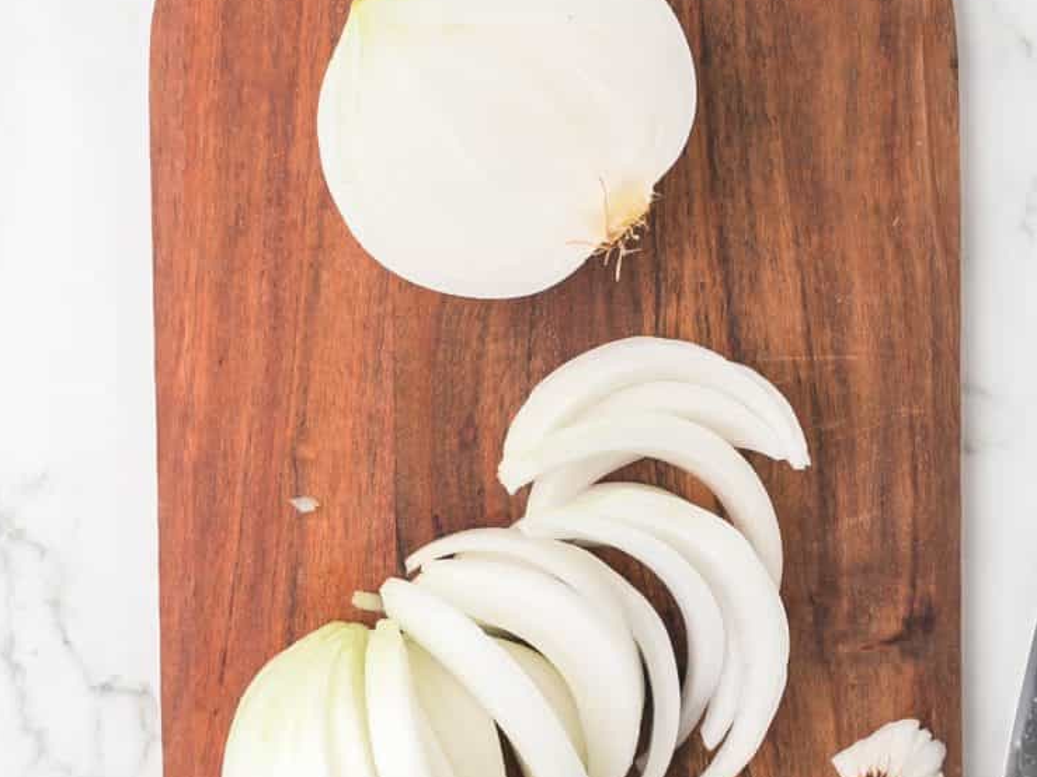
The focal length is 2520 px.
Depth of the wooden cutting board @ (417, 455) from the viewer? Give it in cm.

57.8

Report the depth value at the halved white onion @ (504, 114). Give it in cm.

53.9

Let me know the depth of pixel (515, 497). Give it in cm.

57.8

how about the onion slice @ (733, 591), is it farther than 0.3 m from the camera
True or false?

true

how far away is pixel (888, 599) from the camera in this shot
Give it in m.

0.578

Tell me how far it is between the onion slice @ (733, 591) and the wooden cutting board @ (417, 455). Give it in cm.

8.0

